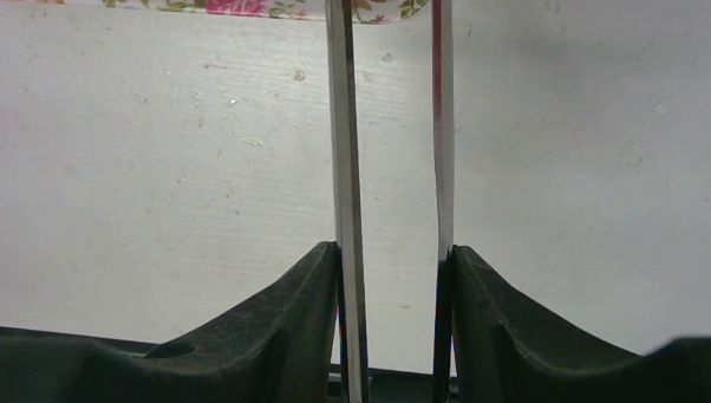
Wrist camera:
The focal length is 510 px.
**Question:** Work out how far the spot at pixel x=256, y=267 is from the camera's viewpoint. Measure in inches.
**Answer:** 12.3 inches.

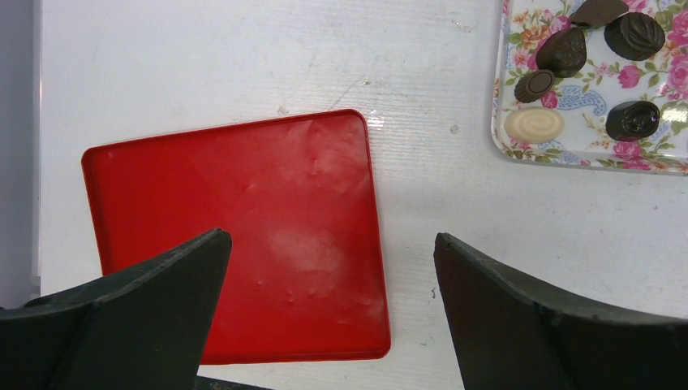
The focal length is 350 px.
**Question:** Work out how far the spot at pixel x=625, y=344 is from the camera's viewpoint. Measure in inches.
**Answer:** 1.9 inches.

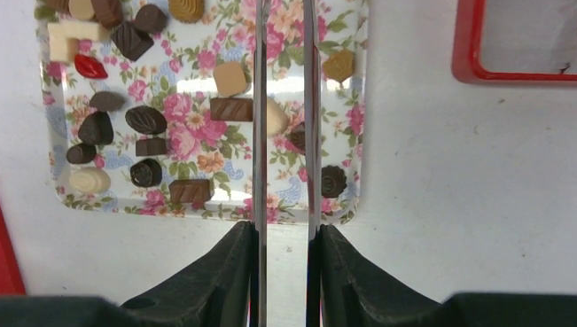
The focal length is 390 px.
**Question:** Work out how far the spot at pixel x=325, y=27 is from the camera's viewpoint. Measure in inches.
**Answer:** 12.6 inches.

